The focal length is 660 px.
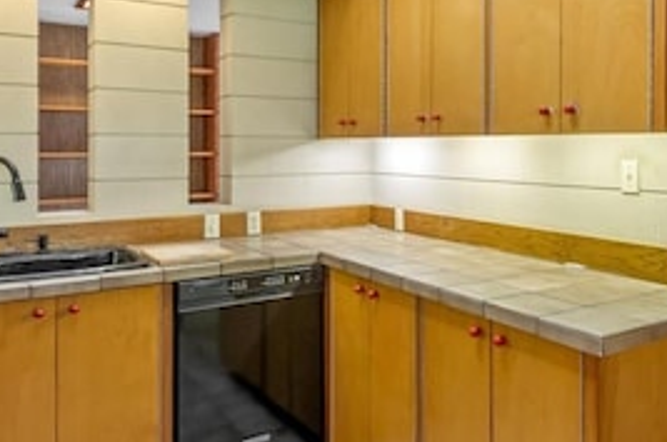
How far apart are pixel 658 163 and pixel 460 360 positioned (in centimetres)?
90

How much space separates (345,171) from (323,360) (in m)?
1.08

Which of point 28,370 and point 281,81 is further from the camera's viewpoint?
point 281,81

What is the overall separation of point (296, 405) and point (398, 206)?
43.4 inches

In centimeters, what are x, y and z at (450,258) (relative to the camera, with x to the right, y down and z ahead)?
(47, 14, 257)

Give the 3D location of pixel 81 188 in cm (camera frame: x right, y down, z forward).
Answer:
(-202, -30, 577)

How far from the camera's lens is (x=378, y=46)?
2864 millimetres

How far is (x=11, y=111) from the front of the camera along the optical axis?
2797 mm

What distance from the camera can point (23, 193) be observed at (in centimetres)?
280

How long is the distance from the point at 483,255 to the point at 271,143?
1253 millimetres

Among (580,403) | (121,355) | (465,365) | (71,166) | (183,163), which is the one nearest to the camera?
(580,403)

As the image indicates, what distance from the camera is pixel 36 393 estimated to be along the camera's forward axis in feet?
7.83

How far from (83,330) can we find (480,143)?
5.52 feet

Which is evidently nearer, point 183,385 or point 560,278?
point 560,278

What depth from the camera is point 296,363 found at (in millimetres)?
2809

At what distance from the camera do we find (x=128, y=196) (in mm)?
3051

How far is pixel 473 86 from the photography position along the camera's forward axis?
7.57ft

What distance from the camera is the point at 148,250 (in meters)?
2.91

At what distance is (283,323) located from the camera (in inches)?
109

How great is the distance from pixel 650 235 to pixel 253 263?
4.87 feet

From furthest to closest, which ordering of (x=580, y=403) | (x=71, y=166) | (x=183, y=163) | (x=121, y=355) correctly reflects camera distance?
(x=71, y=166), (x=183, y=163), (x=121, y=355), (x=580, y=403)

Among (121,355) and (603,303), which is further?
(121,355)

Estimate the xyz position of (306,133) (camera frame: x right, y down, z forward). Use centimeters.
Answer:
(-12, -46, 338)
